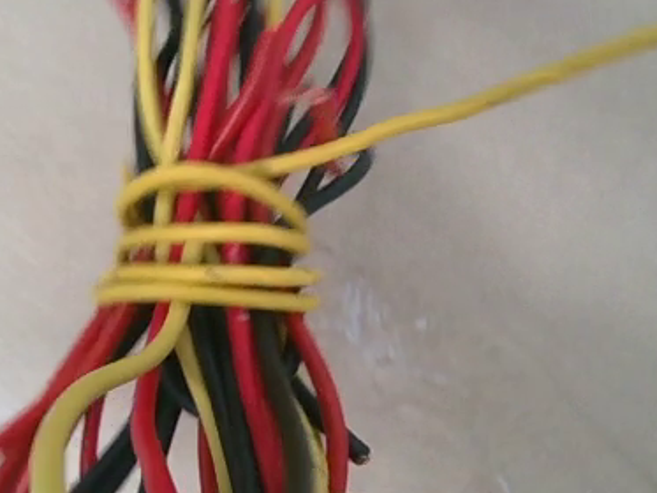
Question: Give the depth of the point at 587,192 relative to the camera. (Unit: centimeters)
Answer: 20.5 centimeters

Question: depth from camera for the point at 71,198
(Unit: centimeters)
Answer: 18.9 centimeters

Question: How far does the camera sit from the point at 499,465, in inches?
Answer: 7.5 inches

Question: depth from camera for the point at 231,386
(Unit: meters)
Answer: 0.095 meters

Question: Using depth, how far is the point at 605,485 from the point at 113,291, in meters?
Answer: 0.153 meters

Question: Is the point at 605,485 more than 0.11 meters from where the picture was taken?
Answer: yes

